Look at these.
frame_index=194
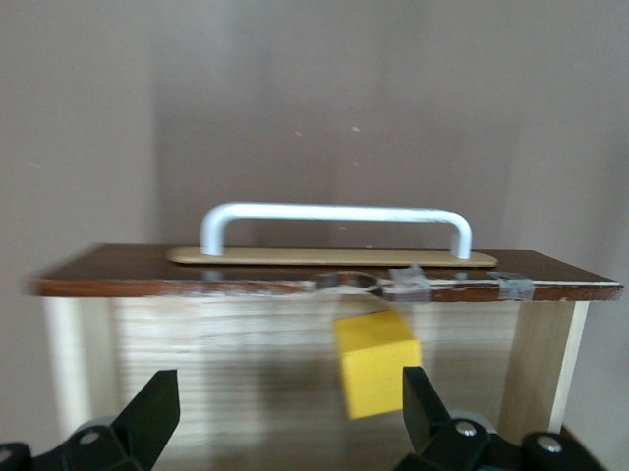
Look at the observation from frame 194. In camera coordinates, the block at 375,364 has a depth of 23.0 cm.
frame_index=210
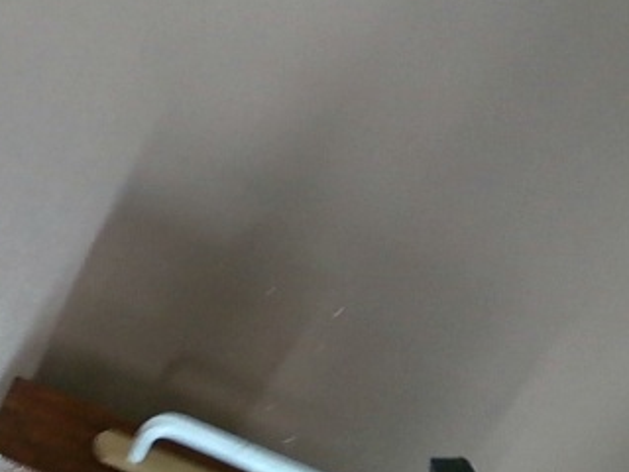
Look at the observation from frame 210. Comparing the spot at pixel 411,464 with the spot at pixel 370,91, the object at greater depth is the spot at pixel 411,464.
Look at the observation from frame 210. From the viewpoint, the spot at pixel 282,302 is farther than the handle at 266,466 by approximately 11.8 cm.
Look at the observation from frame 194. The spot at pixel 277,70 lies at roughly 33.6 cm from the camera.
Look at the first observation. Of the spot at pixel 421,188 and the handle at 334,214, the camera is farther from the spot at pixel 421,188.
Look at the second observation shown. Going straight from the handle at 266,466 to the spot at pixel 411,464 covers 22.4 cm.
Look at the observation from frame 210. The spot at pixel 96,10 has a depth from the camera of 47.9 cm.
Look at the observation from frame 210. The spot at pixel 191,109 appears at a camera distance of 51.1 cm.
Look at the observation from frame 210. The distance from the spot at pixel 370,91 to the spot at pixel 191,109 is 12.2 cm.
